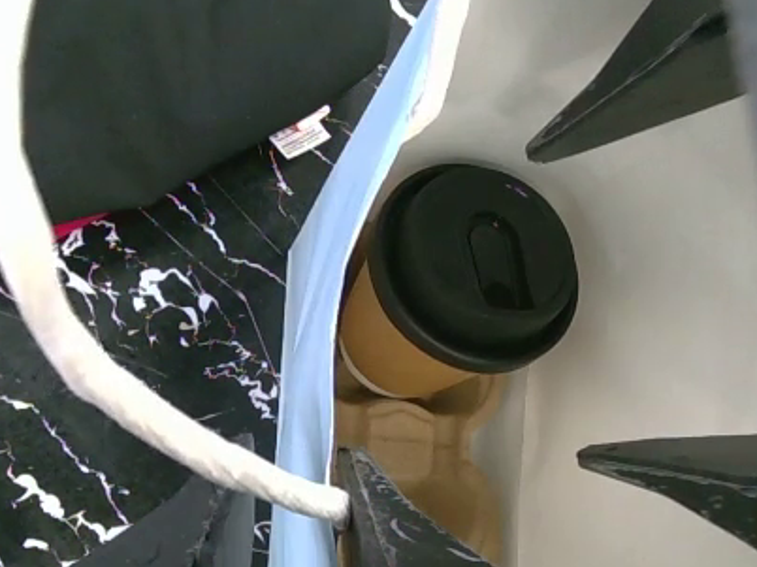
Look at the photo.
<question>aligned with the black cloth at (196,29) within 5 centimeters? Format: JSON</question>
<answer>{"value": false}</answer>
<question>In the direction the gripper is pointing, how far off is the black cloth (centimetres)? Format: JSON</question>
<answer>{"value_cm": 27.2}</answer>
<question>Give me the fingertip distance to the black lid. Give it in centimetres. Format: JSON</question>
<answer>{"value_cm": 16.3}</answer>
